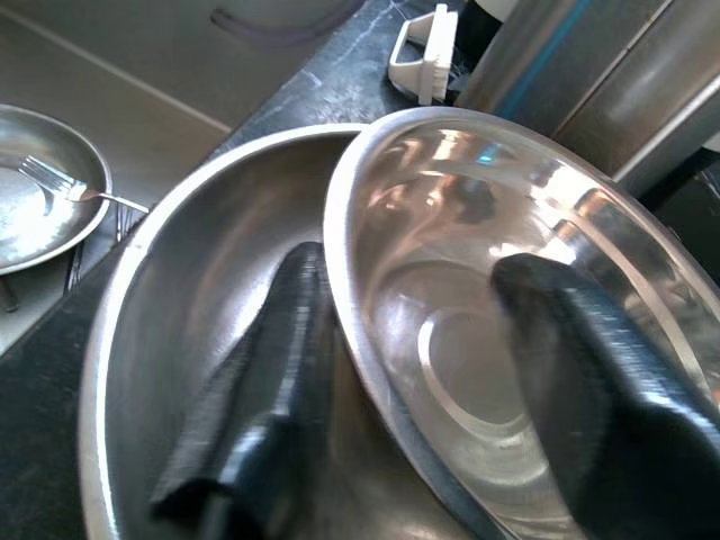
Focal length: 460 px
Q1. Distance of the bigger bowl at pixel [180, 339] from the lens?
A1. 10.4 cm

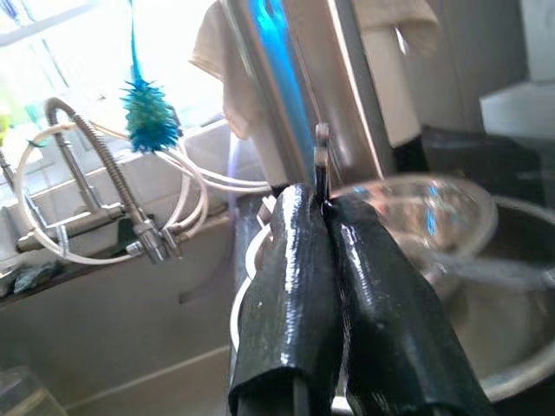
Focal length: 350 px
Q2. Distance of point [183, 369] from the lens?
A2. 57.5 cm

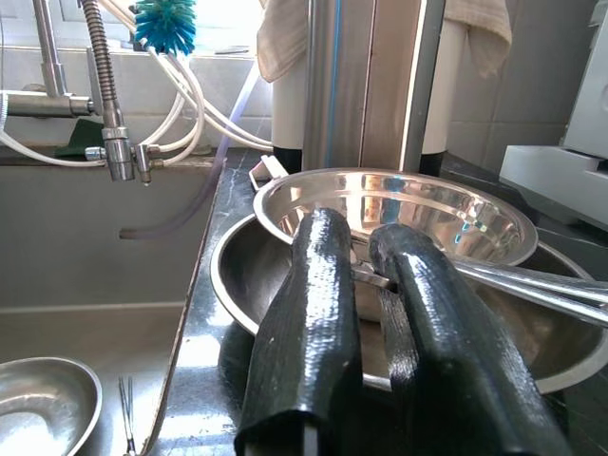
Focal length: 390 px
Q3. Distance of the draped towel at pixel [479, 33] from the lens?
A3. 40.6 cm

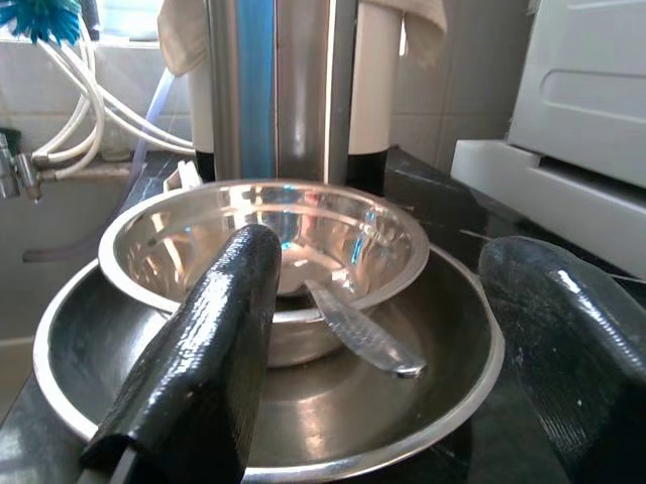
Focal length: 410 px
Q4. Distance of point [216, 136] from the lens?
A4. 31.7 cm

